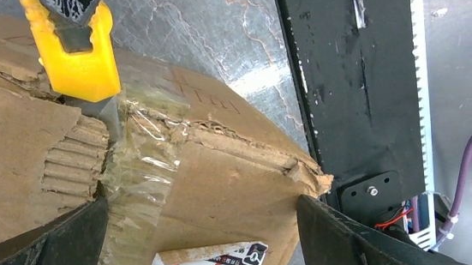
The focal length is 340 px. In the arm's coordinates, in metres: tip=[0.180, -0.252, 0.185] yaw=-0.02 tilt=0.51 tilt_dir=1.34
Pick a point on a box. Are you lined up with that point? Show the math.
Box: at (204, 179)
Spot straight below the gripper: (199, 205)
Offset right in the image: about 0.002 m
Offset up in the image: about 0.014 m
Image right, in the arm's axes = (cos(yaw), sin(yaw)) = (cos(-0.02), sin(-0.02)) = (1.000, -0.020)
Image up, in the arm's axes = (-sin(yaw), cos(yaw)) = (0.020, 1.000)
Move = offset right * image right + offset up * image up = 0.002 * (1.000, -0.020) + 0.014 * (0.020, 1.000) = (0.002, 0.014) m
Goal = tip + move = (0.180, -0.252) + (0.002, 0.014) = (0.182, -0.238) m
Distance to move = sqrt(0.002^2 + 0.014^2) = 0.014 m
Lined up (within 0.02 m)? 0.014 < 0.02, so yes
